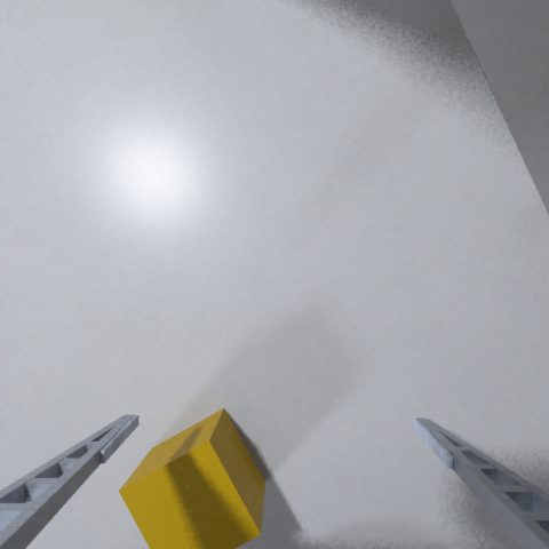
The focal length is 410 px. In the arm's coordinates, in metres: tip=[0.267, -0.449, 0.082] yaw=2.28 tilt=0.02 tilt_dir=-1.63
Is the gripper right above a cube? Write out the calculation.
Cube: pixel (198, 490)
Going straight down, the gripper lands at: (277, 383)
Error right in the picture ≈ -0.032 m
Error up in the picture ≈ -0.034 m
Picture right, in the arm's axes = (cos(yaw), sin(yaw)) = (cos(2.28), sin(2.28)) = (-0.651, 0.759)
Picture up, in the arm's axes = (-sin(yaw), cos(yaw)) = (-0.759, -0.651)
Move = error right * picture right + error up * picture up = -0.032 * (-0.651, 0.759) + (-0.034) * (-0.759, -0.651) = (0.047, -0.002) m
Target = tip + move = (0.267, -0.449) + (0.047, -0.002) = (0.314, -0.451) m
Length of the move = sqrt(0.047^2 + (-0.002)^2) = 0.047 m
Lined up (within 0.02 m)? 0.047 >= 0.02, so no
